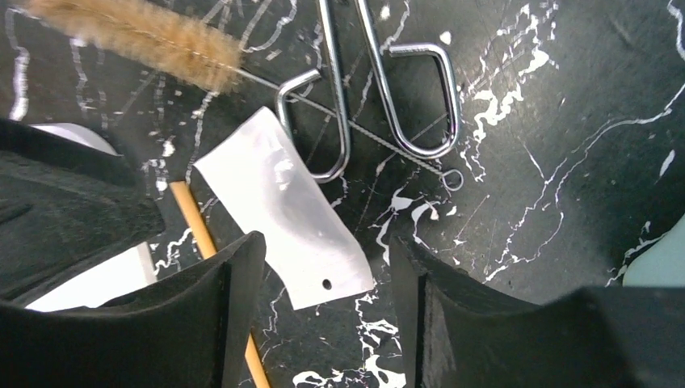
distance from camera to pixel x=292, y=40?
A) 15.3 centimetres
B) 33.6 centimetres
A) 15.3 centimetres
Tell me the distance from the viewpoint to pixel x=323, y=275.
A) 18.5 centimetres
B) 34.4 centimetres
A) 18.5 centimetres
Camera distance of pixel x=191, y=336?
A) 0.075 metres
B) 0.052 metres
A) 0.075 metres
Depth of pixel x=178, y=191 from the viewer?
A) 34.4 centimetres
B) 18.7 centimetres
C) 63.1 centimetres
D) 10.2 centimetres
B) 18.7 centimetres
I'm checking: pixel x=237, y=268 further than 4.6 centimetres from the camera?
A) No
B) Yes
B) Yes
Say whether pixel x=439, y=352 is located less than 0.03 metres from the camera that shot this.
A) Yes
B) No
B) No
